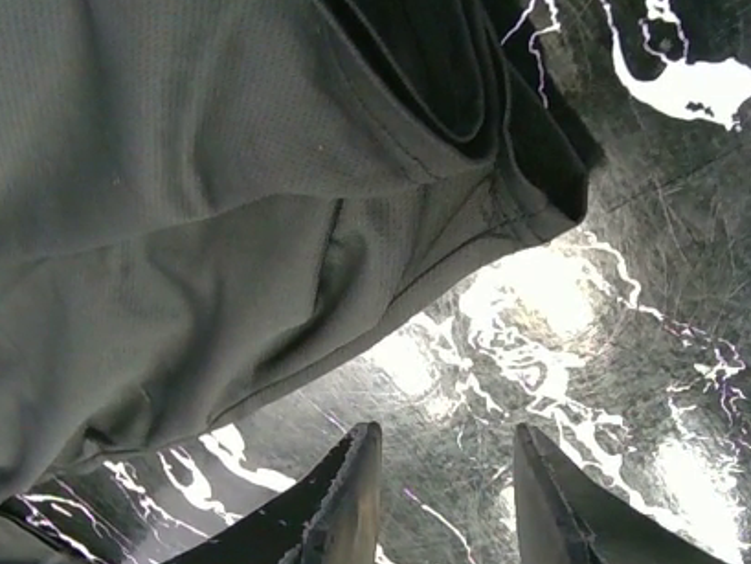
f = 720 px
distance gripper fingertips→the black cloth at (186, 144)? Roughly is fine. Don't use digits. Four inches
